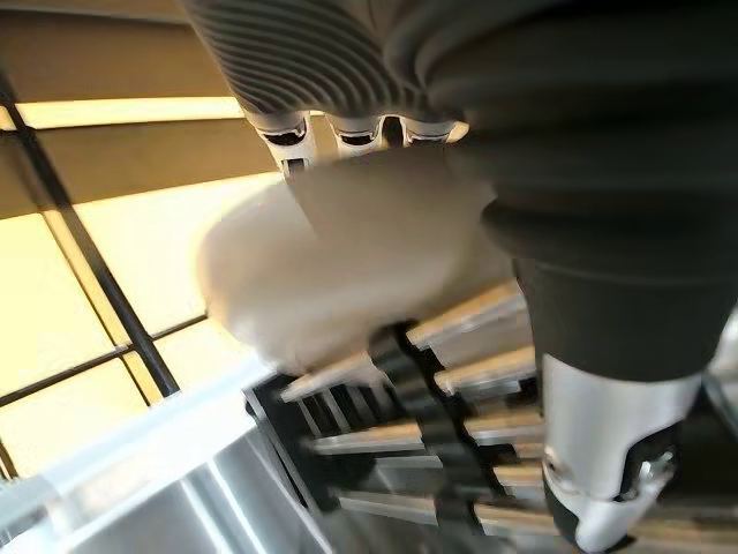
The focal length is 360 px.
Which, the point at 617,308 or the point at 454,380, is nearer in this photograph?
the point at 617,308

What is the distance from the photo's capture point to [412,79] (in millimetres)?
61

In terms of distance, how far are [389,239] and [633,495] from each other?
8.1cm

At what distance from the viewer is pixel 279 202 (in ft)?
0.365

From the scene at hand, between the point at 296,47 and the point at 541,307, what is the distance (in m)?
0.068

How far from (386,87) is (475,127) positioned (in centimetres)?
3.2

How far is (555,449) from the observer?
7.6 cm

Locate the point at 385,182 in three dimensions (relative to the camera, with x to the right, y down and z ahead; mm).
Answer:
(3, -33, 104)

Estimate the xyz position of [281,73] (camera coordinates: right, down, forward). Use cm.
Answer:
(-2.1, -5.0, 8.0)

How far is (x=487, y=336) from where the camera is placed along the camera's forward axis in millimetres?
110

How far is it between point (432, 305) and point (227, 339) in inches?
2.91

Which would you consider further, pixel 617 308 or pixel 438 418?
pixel 438 418

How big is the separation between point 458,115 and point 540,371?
0.050 meters

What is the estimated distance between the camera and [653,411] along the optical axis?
61 millimetres

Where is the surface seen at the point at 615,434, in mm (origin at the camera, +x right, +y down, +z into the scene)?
(43, 25, 66)

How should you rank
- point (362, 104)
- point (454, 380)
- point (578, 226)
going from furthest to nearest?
point (454, 380) > point (362, 104) > point (578, 226)

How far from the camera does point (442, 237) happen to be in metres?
0.101

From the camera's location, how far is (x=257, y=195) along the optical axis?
11.2 cm

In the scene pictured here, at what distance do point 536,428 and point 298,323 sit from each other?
3.22 inches

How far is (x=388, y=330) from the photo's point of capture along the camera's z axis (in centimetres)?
12.2

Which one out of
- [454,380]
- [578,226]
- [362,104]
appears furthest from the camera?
[454,380]

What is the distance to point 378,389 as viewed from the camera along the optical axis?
6.59 inches

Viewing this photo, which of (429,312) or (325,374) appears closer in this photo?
(429,312)
